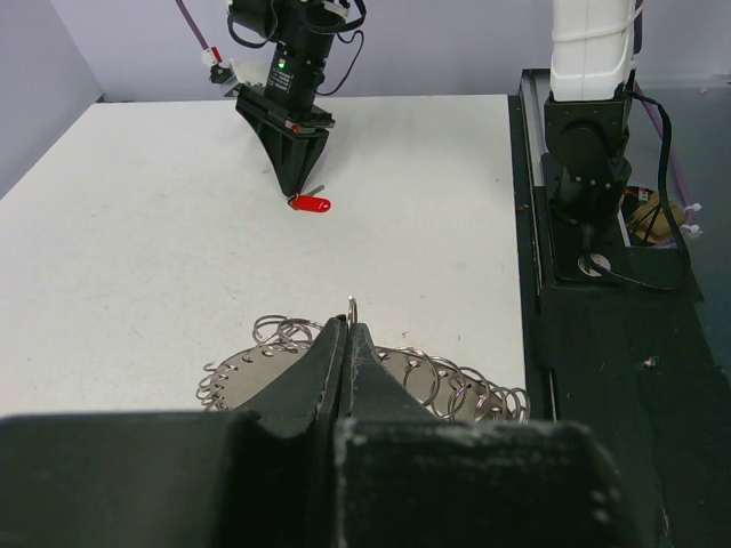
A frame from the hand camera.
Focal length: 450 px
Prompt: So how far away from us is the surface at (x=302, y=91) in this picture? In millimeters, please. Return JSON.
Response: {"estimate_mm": 485}

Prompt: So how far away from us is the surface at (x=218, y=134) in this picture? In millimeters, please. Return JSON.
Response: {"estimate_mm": 668}

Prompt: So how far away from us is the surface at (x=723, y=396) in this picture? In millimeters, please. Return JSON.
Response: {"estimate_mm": 350}

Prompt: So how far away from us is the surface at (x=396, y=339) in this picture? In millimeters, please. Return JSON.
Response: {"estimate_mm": 416}

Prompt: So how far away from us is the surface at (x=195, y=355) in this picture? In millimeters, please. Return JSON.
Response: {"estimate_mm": 430}

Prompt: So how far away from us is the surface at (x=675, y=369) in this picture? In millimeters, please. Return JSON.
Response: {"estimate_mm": 368}

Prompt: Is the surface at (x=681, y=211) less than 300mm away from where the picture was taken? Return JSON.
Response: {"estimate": false}

